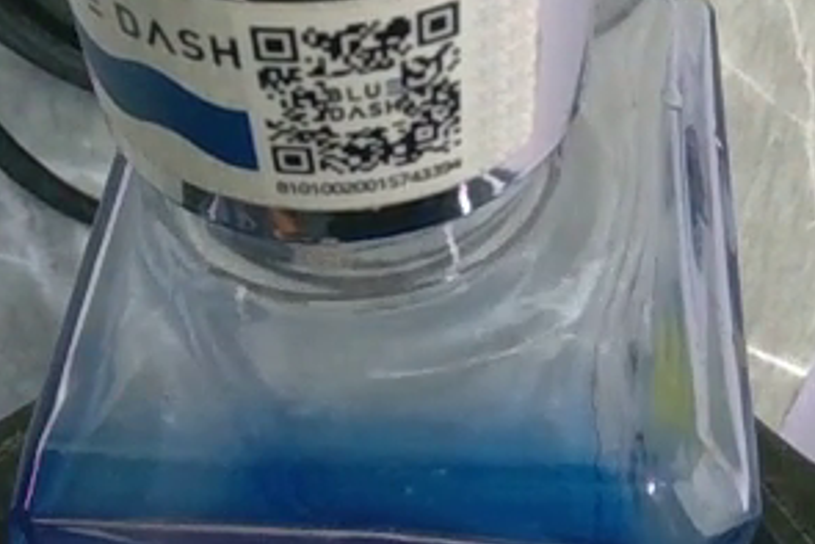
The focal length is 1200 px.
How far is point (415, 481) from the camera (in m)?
0.09
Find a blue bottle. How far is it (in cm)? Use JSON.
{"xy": [390, 495], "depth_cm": 9.1}
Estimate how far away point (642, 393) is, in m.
0.10
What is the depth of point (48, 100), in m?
0.21
